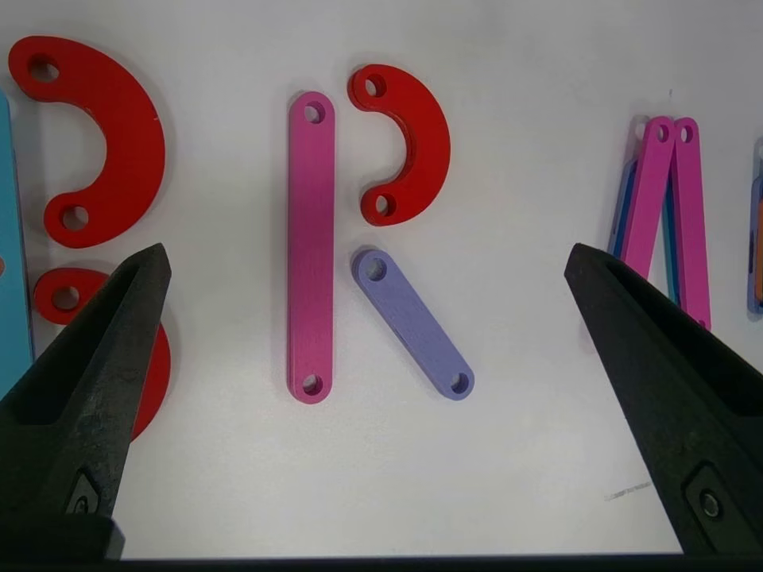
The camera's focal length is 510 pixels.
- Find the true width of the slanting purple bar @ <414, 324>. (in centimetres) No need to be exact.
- around 2cm
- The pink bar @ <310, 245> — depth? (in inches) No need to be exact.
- around 8in
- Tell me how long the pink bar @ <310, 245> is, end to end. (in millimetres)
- around 130mm
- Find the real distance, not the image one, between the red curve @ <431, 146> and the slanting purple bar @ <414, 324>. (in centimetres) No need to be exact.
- around 8cm
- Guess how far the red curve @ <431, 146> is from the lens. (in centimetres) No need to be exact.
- around 23cm
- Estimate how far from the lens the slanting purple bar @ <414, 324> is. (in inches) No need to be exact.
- around 9in
